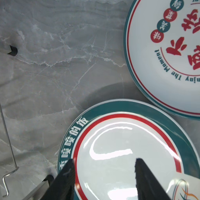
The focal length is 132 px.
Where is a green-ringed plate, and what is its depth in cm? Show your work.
Position in the image: (125, 139)
Endpoints: (58, 155), (198, 155)
Size in the image = 198 − 58 = 140 px
Real size ≈ 19.2 cm
Distance from the camera = focal length × real size / size in the image = 132 × 19.2 / 140 = 18.1 cm
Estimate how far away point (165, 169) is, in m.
0.187
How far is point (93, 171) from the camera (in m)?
0.211
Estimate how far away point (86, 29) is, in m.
0.221
